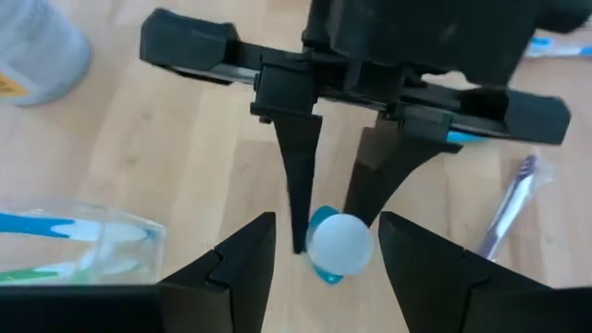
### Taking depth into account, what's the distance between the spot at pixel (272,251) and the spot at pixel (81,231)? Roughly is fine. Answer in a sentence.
distance from the spot at pixel (272,251) to the spot at pixel (81,231) is roughly 18 cm

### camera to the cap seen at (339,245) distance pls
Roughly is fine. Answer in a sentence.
In this image, the depth of the cap seen at (339,245) is roughly 11 cm.

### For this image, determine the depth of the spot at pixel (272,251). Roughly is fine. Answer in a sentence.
The spot at pixel (272,251) is at a depth of 10 cm.

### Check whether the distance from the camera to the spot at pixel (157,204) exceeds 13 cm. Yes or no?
Yes

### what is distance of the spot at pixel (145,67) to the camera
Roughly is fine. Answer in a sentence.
The distance between the lens and the spot at pixel (145,67) is 31 cm.

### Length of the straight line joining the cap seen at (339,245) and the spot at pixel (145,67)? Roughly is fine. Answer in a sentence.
The distance of the cap seen at (339,245) from the spot at pixel (145,67) is about 30 cm.

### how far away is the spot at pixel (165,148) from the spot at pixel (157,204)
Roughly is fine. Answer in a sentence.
The vector from the spot at pixel (157,204) to the spot at pixel (165,148) has a length of 5 cm.

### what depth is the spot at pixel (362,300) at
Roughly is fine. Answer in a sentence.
From the lens, the spot at pixel (362,300) is about 23 cm away.

